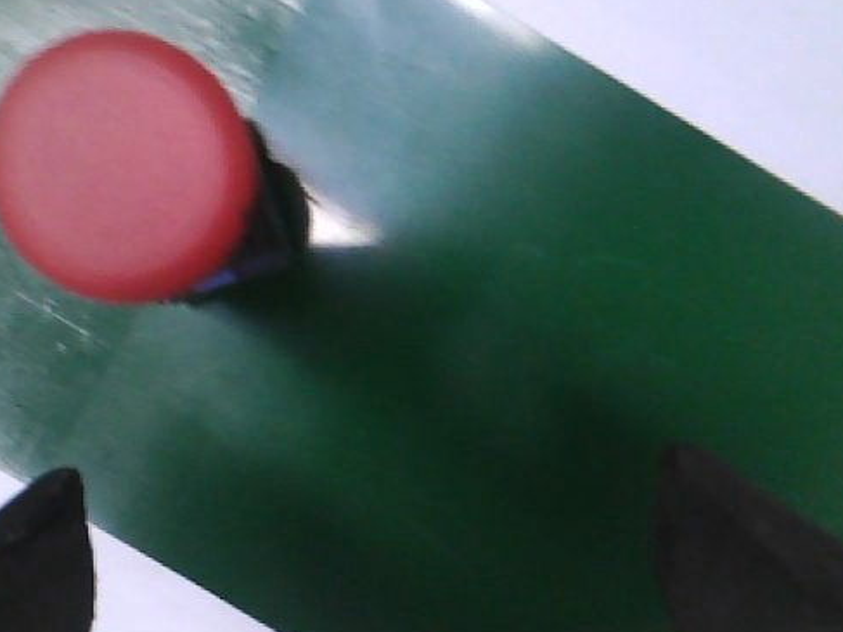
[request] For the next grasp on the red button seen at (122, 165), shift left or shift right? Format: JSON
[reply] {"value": "left"}
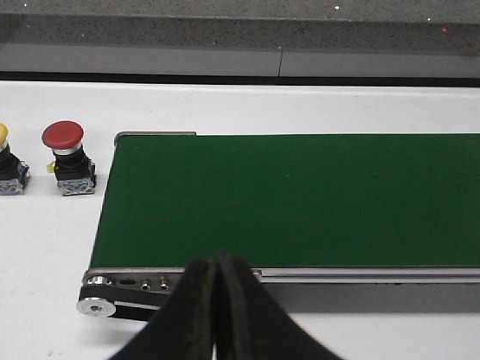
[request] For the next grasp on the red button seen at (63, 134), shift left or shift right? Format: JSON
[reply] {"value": "left"}
